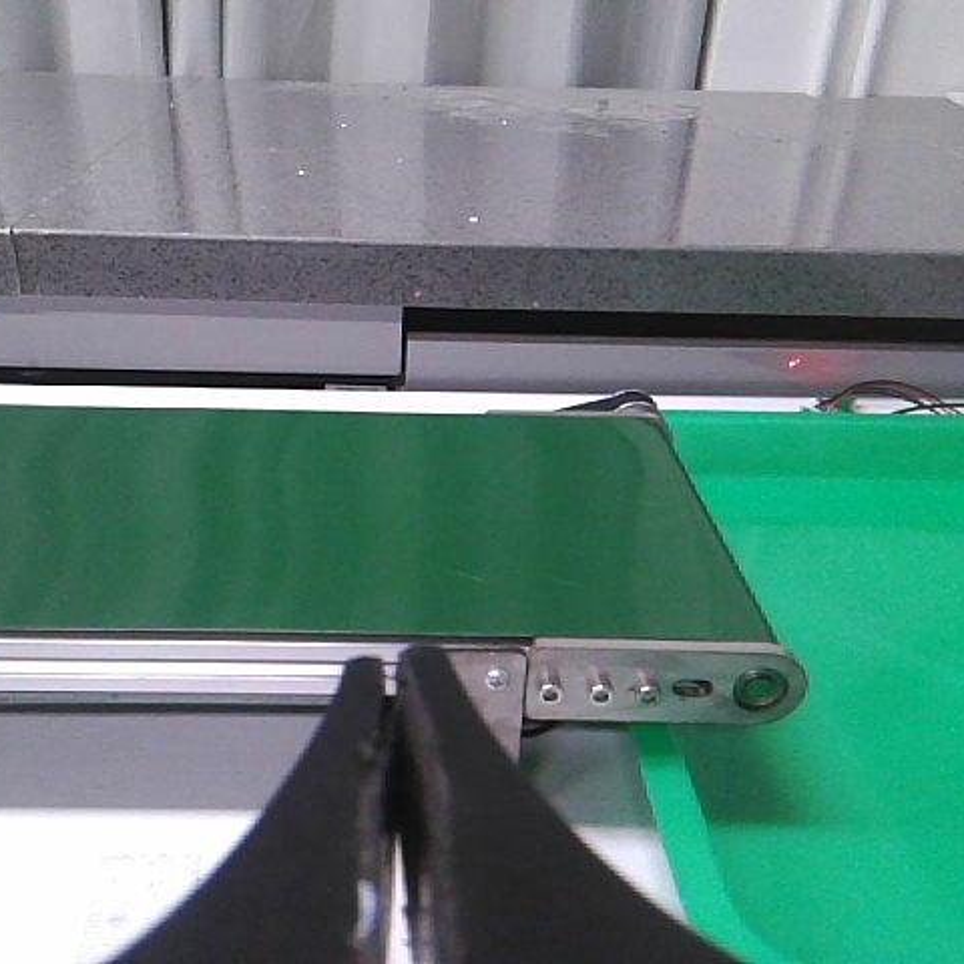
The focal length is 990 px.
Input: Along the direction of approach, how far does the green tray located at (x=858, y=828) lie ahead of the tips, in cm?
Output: Roughly 15.9 centimetres.
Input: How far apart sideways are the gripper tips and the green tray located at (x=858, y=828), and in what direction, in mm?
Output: I'd say 146 millimetres to the right.
